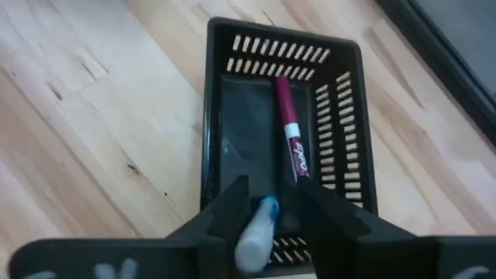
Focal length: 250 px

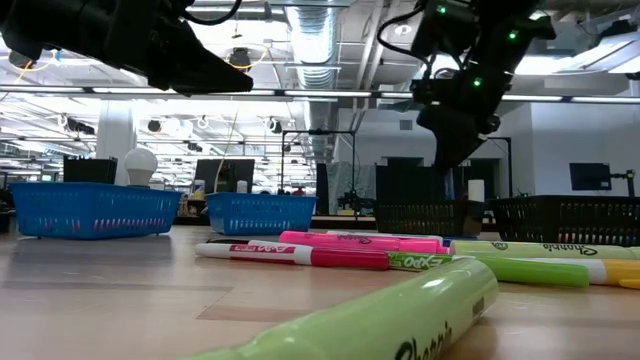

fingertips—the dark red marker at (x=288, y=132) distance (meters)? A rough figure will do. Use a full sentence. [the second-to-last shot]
From the end effector fingertips to the dark red marker at (x=288, y=132) it is 0.09 metres.
